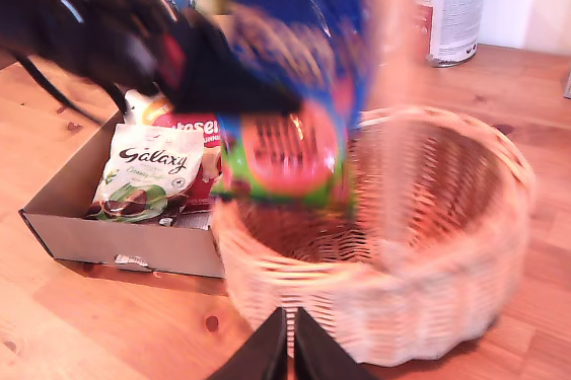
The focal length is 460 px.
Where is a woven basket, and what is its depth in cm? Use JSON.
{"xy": [410, 279], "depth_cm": 25.2}
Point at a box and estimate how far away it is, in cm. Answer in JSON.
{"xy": [124, 245], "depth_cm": 41.8}
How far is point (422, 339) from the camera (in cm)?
29.9
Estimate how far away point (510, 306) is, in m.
0.36
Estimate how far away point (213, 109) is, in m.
0.27
